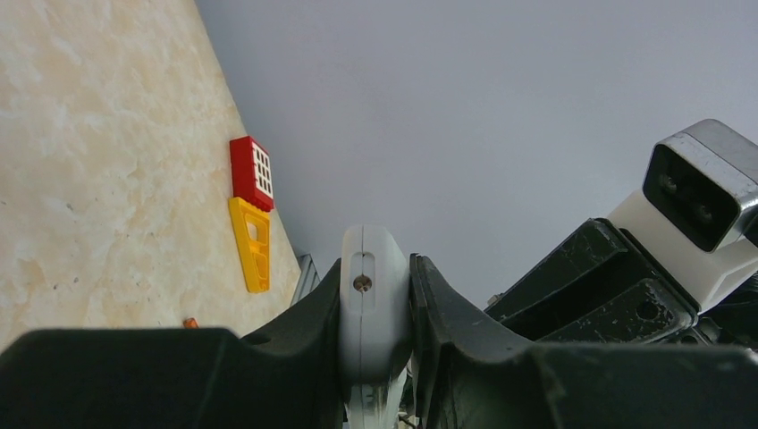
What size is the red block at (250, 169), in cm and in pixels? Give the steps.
Physical size ≈ 10.4 cm
Opposite edges: (247, 136), (254, 205)
Size in the image = √((254 - 247)² + (205 - 136)²) = 69 px
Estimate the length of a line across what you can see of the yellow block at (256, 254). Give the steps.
Physical size ≈ 12.6 cm
Opposite edges: (247, 202), (264, 291)
Size in the image = √((264 - 247)² + (291 - 202)²) = 91 px
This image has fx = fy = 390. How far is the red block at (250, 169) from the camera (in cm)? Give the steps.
Distance = focal length · physical size / size in the image = 390 · 10.4 / 69 = 58.8 cm
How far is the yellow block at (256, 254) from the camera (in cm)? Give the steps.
Distance = focal length · physical size / size in the image = 390 · 12.6 / 91 = 54.0 cm
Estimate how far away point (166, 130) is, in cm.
42.0
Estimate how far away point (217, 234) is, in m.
0.47
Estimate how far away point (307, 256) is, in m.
0.80
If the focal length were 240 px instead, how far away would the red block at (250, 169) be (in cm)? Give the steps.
Distance = focal length · physical size / size in the image = 240 · 10.4 / 69 = 36.2 cm
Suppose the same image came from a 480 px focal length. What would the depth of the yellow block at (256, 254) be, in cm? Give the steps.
Distance = focal length · physical size / size in the image = 480 · 12.6 / 91 = 66.5 cm
